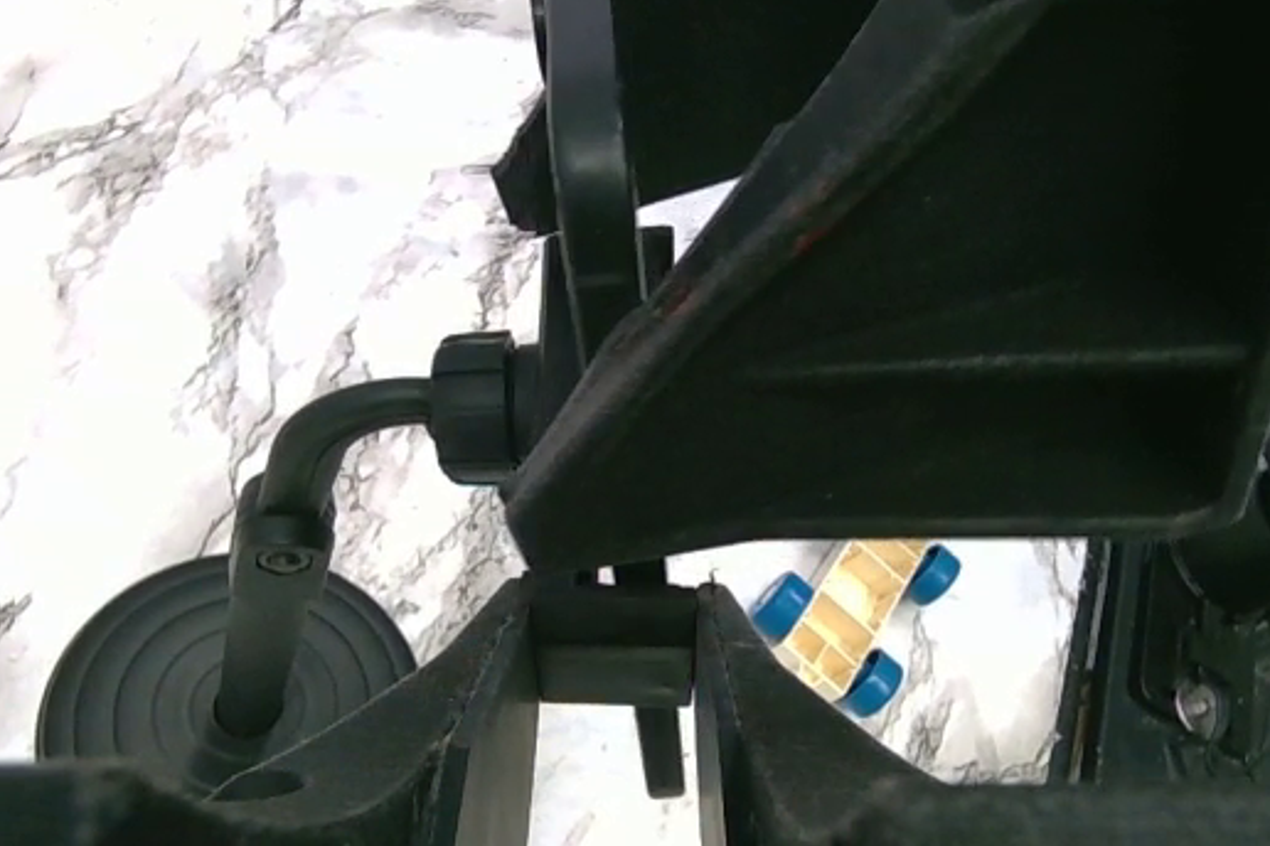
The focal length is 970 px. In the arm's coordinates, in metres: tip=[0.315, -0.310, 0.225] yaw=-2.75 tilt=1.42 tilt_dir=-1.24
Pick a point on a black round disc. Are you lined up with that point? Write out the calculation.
Black round disc: at (131, 687)
Going straight down, the gripper lands at: (619, 610)
Offset right in the image ≈ -0.092 m
Offset up in the image ≈ 0.035 m, ignoring height (the point only appears below the landing spot because of the viewpoint)
Image right, in the arm's axes = (cos(yaw), sin(yaw)) = (cos(-2.75), sin(-2.75)) = (-0.924, -0.382)
Image up, in the arm's axes = (-sin(yaw), cos(yaw)) = (0.382, -0.924)
Move = offset right × image right + offset up × image up = -0.092 × (-0.924, -0.382) + 0.035 × (0.382, -0.924) = (0.098, 0.003) m
Target = tip + move = (0.315, -0.310) + (0.098, 0.003) = (0.413, -0.307) m
Distance to move = √(0.098² + 0.003²) = 0.098 m
Lined up (within 0.02 m)? 0.098 ≥ 0.02, so no
